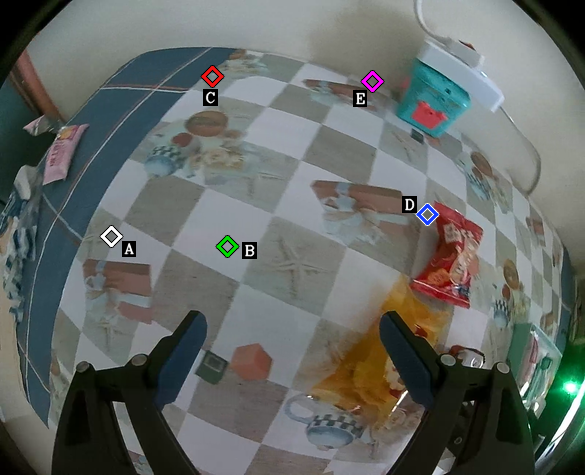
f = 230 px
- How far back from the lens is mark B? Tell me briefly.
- Estimated at 17.3 centimetres.
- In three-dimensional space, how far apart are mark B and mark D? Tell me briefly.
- Roughly 19.5 centimetres in a straight line.
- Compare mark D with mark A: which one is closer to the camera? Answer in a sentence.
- Mark A is closer to the camera.
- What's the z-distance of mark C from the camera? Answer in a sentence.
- It's roughly 22.8 centimetres from the lens.
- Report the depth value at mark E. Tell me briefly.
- Approximately 25.1 centimetres.
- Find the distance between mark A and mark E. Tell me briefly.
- Straight line: 39.2 centimetres.
